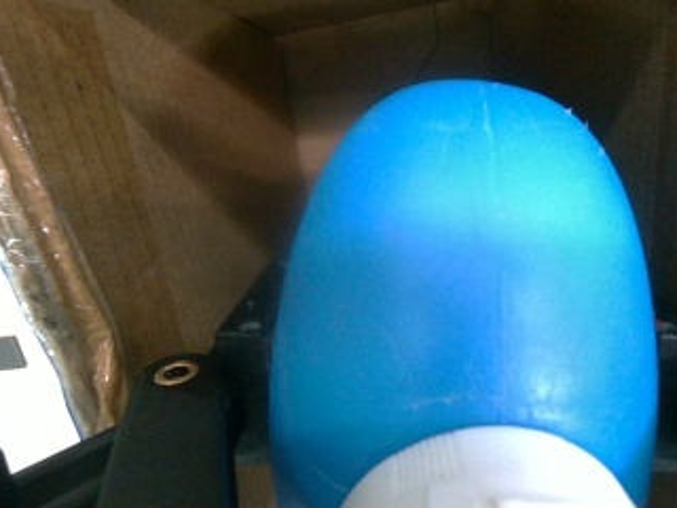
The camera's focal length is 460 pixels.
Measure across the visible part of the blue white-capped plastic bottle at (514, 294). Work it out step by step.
True size ≈ 5.8 cm
Endpoints: (284, 294), (648, 294)
Size in the image = 648 - 284 = 364 px
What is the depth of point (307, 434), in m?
0.066
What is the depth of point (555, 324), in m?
0.064
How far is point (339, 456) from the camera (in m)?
0.063
